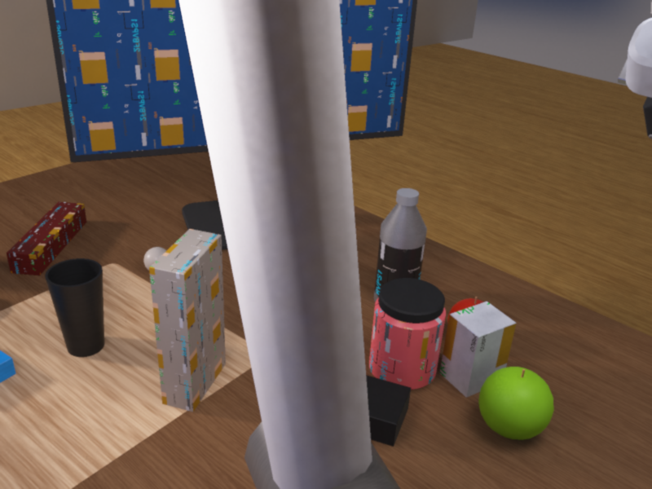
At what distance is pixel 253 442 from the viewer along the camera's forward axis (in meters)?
0.54

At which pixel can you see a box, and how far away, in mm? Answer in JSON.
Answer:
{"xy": [189, 317], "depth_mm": 709}

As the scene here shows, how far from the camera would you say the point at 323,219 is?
14.11 inches

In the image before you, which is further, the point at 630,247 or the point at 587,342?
the point at 630,247

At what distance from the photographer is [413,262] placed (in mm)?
926

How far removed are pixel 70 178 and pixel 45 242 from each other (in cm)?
32.9

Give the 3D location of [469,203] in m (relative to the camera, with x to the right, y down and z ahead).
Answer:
(0.609, -0.175, 2.836)

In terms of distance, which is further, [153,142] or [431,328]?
[153,142]

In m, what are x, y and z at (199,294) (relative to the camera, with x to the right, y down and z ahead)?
(-0.138, 0.054, 0.723)

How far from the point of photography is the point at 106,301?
95.1 cm

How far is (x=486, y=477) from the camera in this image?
70.5cm

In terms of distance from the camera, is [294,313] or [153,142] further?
[153,142]

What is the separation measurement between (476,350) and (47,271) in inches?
20.52

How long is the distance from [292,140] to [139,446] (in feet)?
1.68

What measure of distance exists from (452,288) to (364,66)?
0.40 m

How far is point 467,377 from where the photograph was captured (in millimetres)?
801

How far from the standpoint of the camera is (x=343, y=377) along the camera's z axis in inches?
16.71

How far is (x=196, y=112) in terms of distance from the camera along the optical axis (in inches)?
41.36

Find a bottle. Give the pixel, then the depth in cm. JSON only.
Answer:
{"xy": [401, 241], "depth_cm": 90.7}
